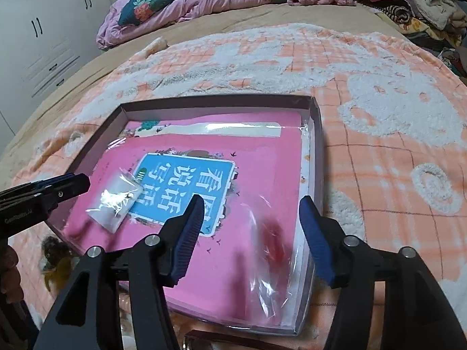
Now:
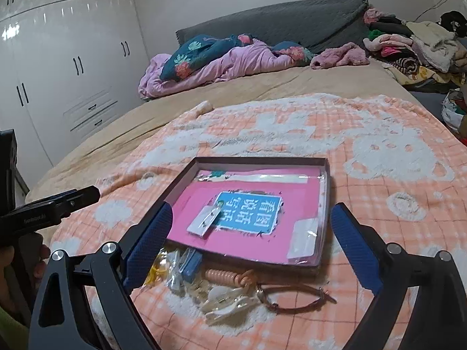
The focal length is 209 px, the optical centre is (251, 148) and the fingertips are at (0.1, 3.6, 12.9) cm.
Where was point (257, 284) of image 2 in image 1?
[186, 339]
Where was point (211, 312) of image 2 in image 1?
out of view
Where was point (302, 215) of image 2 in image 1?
[270, 198]
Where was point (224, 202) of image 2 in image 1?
[146, 171]
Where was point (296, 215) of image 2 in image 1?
[259, 198]
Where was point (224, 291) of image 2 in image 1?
[132, 345]
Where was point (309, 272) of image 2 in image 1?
[282, 335]
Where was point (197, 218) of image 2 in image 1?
[110, 199]
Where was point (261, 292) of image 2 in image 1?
out of view
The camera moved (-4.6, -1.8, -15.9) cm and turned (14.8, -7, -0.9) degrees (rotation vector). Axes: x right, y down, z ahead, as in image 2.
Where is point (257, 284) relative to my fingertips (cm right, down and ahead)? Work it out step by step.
Same point in image 1: (186, 339)
Lens distortion: too large to triangulate
Depth by eye ≈ 22.0 cm
Right of the camera ≈ 0.8 cm
Down from the camera ≈ 17.0 cm
Offset = (right, down, depth) - fingertips = (0.8, 17.0, 22.0) - (0.1, 3.6, 12.9) = (0.7, 13.4, 9.1) cm
Between the fingers? no
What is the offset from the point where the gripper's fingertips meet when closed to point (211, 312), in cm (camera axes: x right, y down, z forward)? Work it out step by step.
Same point in image 1: out of view, so can't triangulate
Depth by eye ≈ 18.8 cm
Right of the camera ≈ -4.7 cm
Down from the camera ≈ 19.6 cm
Offset = (right, down, depth) - fingertips = (-4.7, 19.6, 18.8) - (0.1, 3.6, 12.9) = (-4.8, 16.0, 5.9) cm
Between the fingers? no
